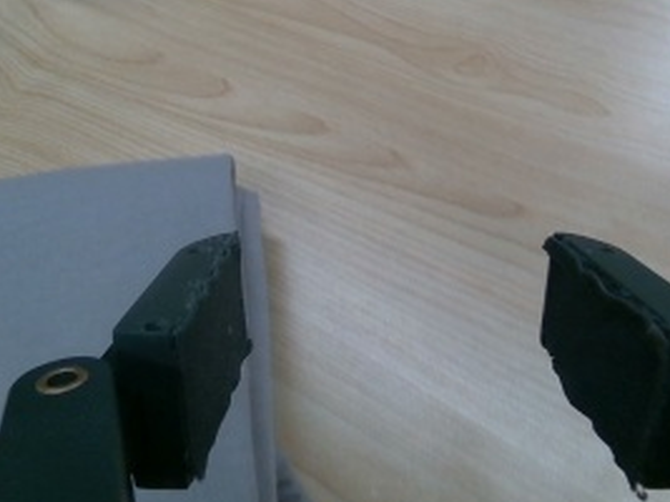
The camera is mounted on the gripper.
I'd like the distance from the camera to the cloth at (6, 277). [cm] 18.5 centimeters
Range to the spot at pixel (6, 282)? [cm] 18.5 centimeters
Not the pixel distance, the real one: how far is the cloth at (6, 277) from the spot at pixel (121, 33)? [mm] 139 millimeters
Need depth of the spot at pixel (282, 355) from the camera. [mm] 180 millimeters
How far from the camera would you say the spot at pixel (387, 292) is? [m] 0.185 meters
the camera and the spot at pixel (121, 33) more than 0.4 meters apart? no
